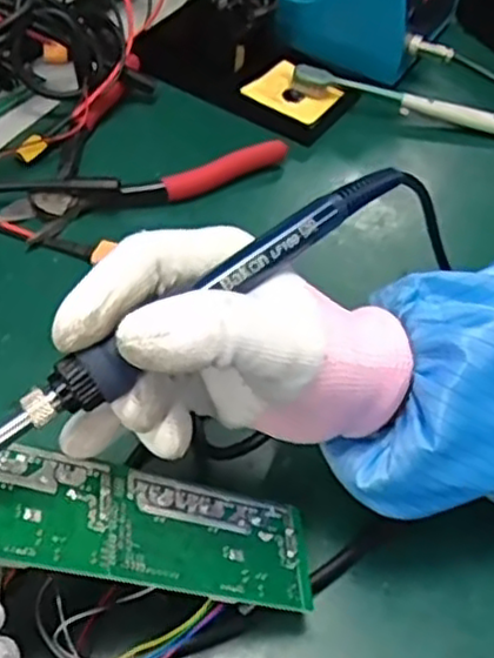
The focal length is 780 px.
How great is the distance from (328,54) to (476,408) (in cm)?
37.4

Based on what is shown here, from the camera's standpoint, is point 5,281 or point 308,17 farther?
point 308,17

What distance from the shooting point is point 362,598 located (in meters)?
0.338

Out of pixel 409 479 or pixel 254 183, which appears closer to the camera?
pixel 409 479

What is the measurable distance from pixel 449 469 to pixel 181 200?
0.833 ft

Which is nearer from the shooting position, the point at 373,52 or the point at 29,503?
the point at 29,503

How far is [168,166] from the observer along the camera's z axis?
1.675 ft

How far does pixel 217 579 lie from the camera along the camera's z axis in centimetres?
29.8

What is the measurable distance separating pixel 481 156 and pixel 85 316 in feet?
1.221

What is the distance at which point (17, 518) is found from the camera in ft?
0.882

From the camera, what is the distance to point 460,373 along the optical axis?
0.916 feet

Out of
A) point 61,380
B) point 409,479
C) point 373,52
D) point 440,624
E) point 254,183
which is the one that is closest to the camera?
point 61,380

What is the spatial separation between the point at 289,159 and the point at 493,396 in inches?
10.83

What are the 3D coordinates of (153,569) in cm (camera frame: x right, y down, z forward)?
(-3.4, 8.6, 28.6)

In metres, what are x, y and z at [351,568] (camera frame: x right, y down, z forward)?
(0.045, 0.103, 0.347)

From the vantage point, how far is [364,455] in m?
0.317

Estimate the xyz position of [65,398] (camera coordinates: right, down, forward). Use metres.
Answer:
(-0.059, 0.022, 0.254)

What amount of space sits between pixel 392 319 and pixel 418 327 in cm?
1.2

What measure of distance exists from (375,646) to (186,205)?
0.272m

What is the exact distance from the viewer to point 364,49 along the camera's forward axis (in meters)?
0.561

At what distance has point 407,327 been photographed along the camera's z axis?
0.302 m

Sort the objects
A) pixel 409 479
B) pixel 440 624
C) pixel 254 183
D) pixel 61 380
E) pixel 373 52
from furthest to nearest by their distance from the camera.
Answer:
1. pixel 373 52
2. pixel 254 183
3. pixel 440 624
4. pixel 409 479
5. pixel 61 380

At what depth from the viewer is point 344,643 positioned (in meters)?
0.325
